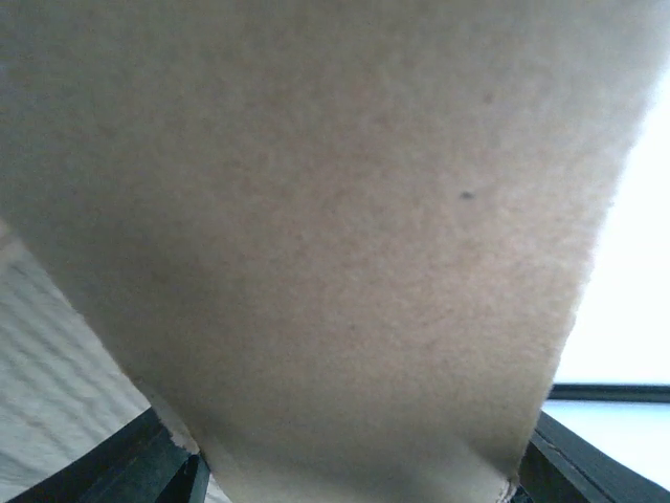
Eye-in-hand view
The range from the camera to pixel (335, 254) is 5.2 cm.
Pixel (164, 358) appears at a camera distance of 6.5 cm.
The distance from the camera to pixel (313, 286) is 5.5 cm.
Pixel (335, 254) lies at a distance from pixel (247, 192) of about 1.3 cm.
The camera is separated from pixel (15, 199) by 5.3 cm.
